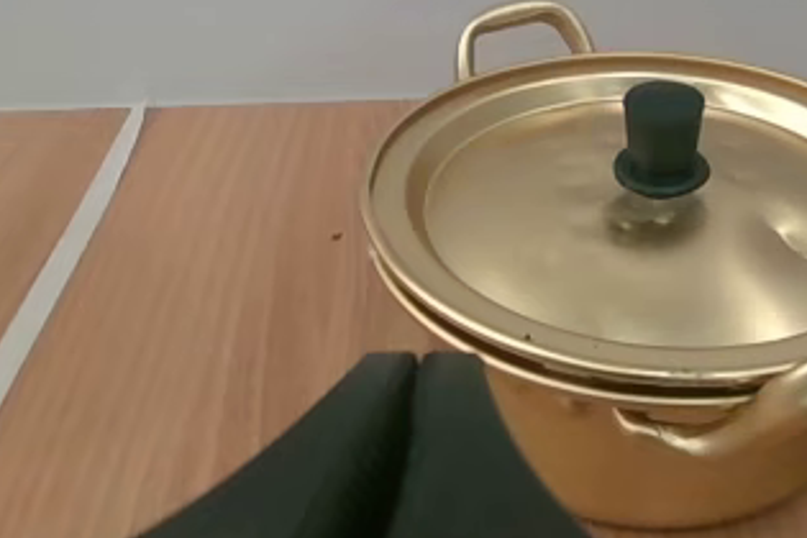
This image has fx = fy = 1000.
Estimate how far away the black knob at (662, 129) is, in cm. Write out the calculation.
Real span ≈ 3.3 cm
Endpoints: (662, 80), (662, 198)
Span in the image = 198 − 80 = 118 px
Distance = focal length × real span / span in the image = 1000 × 3.3 / 118 = 28.0 cm
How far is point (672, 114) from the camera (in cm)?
27.2
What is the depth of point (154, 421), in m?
0.310
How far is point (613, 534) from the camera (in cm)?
27.2
